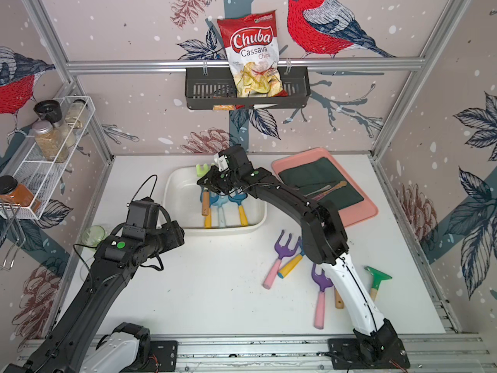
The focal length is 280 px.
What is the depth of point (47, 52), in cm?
88.4
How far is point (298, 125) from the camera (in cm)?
119.5
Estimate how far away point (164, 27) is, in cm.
88.6
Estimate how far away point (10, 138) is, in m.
0.74
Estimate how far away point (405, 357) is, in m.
0.74
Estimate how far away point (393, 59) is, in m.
0.97
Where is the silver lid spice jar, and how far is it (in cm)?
(48, 139), 72.4 cm
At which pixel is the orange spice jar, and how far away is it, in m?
(9, 190), 0.601 m
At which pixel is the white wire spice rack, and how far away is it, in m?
(53, 144), 0.735 m
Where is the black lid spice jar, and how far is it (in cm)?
(51, 110), 74.4 cm
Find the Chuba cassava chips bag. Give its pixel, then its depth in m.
(251, 40), 0.827 m
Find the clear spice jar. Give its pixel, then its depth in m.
(76, 113), 0.865 m
